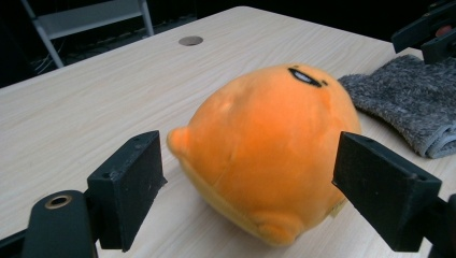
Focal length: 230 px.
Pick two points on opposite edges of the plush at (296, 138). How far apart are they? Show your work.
Physical size ≈ 12.2 cm
Edge pixels: (207, 199), (351, 101)
Size in pixels = √((351 - 207)² + (199 - 101)²) = 174 px
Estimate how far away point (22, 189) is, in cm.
22.5
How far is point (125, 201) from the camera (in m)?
0.068
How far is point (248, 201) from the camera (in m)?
0.140
